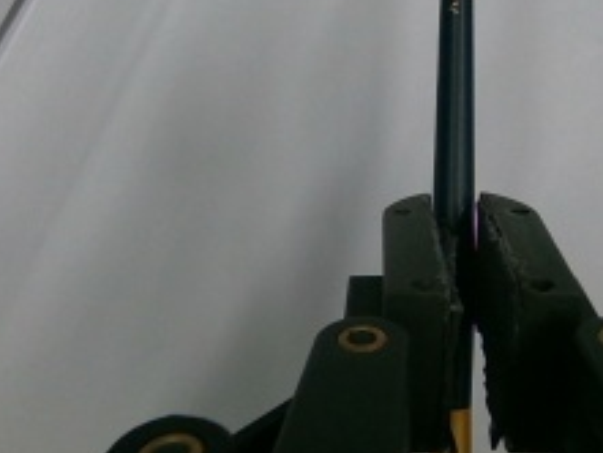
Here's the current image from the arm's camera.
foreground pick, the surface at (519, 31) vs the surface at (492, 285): The surface at (492, 285)
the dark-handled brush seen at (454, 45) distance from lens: 9.0 cm
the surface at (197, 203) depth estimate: 16.2 cm
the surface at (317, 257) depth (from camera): 15.6 cm
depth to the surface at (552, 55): 15.5 cm
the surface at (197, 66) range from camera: 16.8 cm
